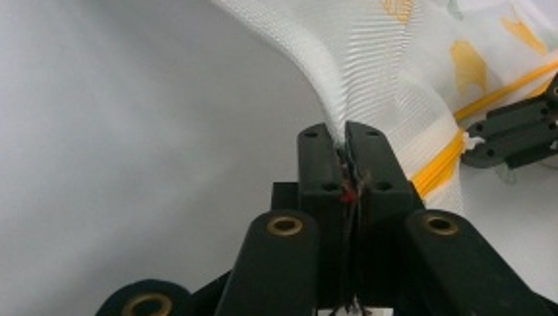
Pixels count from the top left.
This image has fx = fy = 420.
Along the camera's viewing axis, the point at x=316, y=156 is 3.9 in out.
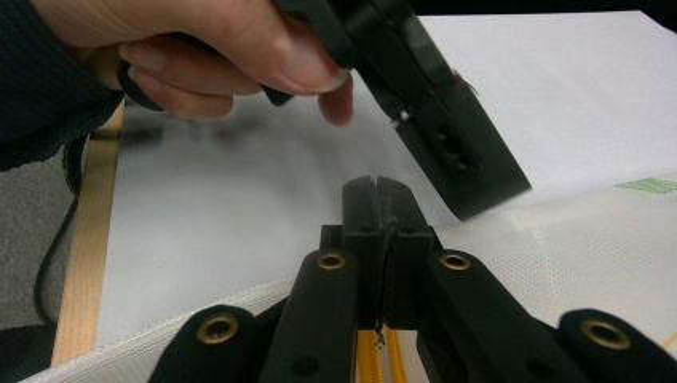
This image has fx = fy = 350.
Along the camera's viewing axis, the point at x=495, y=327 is 2.1 in out.
